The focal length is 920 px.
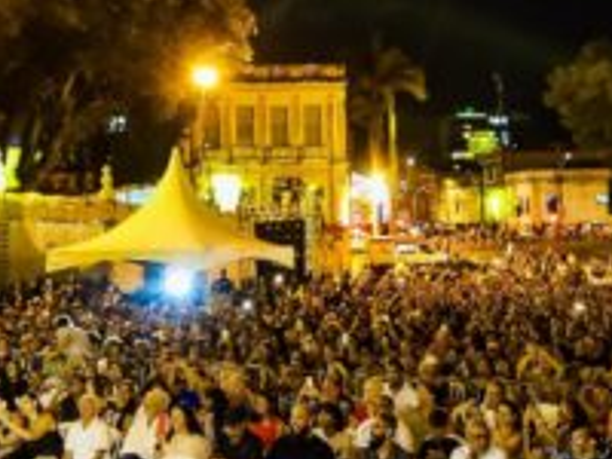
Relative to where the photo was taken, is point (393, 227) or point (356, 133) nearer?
point (393, 227)

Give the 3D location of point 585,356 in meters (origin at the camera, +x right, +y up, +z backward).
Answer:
(3.43, -1.55, -11.24)

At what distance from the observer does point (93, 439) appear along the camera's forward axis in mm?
8246

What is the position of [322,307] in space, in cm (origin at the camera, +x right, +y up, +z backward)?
(32, -136, -1624)

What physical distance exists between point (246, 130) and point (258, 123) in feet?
2.37

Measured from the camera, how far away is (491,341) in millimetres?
11704

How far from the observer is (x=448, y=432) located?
8.33 metres

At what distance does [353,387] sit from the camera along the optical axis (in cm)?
1048

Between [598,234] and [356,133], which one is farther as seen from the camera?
[356,133]

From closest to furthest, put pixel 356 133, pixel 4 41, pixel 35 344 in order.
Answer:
pixel 35 344, pixel 4 41, pixel 356 133

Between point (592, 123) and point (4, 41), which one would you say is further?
point (592, 123)

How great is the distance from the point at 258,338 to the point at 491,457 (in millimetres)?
6694

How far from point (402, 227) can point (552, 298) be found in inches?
1526

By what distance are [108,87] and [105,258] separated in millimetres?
16288

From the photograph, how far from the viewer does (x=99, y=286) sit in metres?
22.9

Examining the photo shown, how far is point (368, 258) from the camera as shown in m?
39.5

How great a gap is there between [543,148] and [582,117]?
1426 inches

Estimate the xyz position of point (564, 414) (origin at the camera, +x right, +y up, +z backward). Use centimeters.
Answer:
(232, -165, -826)

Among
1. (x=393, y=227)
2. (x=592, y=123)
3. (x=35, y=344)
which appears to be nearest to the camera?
(x=35, y=344)

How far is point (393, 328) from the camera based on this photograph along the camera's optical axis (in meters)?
13.3

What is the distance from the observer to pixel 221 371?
9760 millimetres

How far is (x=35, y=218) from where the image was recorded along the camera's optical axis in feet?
86.9

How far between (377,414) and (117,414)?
8.75 feet
